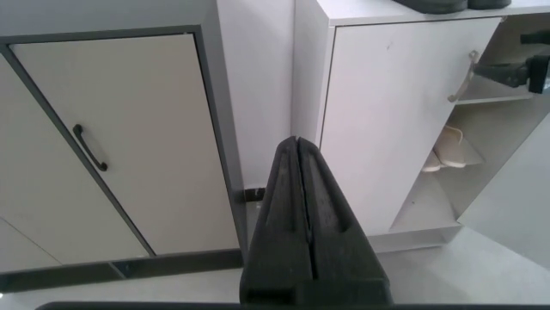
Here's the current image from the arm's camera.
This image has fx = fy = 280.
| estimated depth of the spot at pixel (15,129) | 0.45 m |
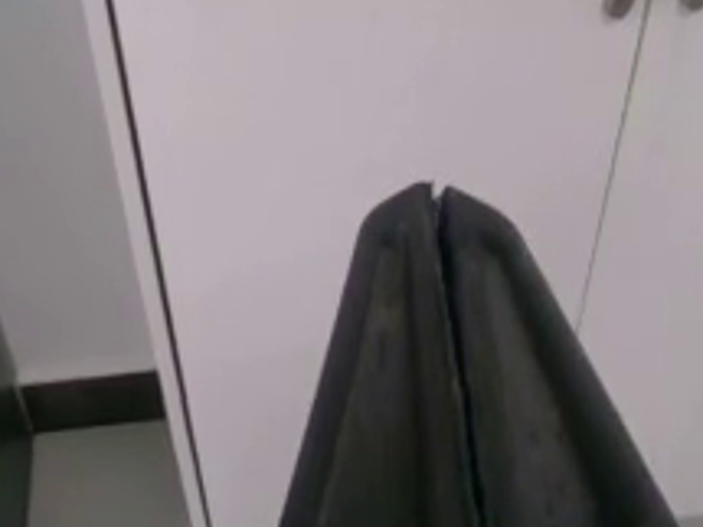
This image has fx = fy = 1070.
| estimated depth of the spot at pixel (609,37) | 0.51 m |
